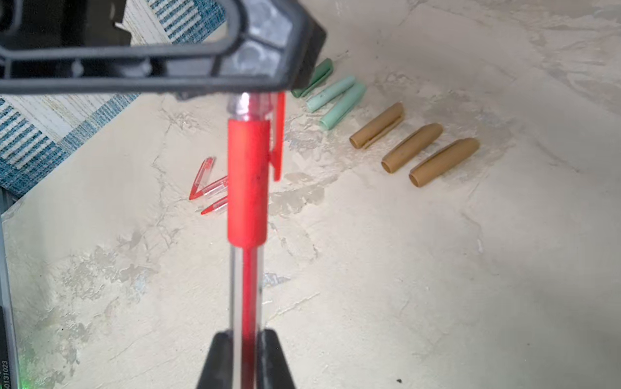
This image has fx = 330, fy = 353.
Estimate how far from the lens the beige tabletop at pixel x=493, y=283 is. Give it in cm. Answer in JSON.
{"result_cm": 26.1}

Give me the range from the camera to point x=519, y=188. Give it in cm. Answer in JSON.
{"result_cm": 28.9}

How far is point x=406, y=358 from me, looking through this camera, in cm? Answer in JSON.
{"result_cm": 24.9}

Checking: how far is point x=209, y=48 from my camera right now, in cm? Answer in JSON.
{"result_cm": 6.1}

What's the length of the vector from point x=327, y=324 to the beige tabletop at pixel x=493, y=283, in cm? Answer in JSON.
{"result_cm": 11.6}

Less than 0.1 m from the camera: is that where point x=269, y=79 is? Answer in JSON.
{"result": true}

